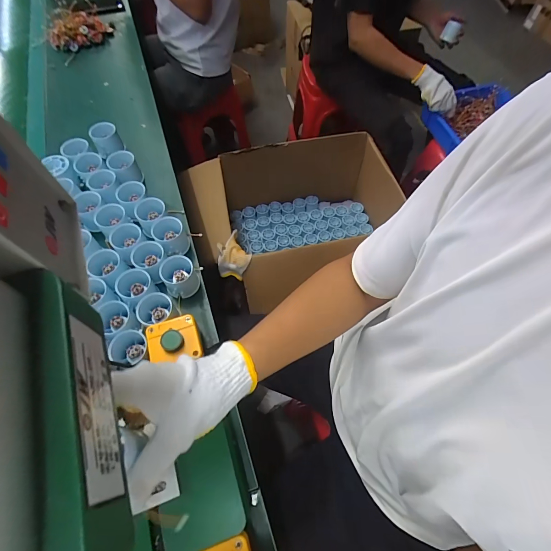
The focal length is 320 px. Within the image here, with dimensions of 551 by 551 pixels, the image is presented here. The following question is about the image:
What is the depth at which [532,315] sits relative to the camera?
0.20m

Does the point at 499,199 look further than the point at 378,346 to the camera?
No

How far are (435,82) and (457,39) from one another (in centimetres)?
28.5

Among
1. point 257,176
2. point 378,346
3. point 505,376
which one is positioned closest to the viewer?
point 505,376

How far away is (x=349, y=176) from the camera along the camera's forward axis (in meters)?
1.38

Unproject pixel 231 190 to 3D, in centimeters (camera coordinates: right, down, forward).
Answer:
(-18.1, -35.1, 130.9)

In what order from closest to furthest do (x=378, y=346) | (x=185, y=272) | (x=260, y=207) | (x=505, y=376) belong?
(x=505, y=376) → (x=378, y=346) → (x=185, y=272) → (x=260, y=207)

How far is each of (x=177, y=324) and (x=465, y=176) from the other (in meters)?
0.38

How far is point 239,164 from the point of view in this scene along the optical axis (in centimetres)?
119.1

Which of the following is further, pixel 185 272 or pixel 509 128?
pixel 185 272

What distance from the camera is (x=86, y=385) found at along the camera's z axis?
137 mm

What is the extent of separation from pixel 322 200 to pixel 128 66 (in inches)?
35.42

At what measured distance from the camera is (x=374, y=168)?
135.2 cm

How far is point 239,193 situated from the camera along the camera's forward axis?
132.8cm

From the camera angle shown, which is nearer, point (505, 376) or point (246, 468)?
point (505, 376)

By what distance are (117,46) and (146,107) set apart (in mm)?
298

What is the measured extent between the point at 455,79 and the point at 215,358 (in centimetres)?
150.0

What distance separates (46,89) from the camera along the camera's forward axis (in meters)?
0.82

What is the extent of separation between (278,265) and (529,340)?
74.4 cm

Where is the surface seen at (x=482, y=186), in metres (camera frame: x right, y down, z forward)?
(0.154, -0.066, 0.235)

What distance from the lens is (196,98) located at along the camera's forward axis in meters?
1.26

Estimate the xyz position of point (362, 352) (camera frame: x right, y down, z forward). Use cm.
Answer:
(12.6, 11.2, 46.0)

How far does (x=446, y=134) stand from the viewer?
1.11 meters
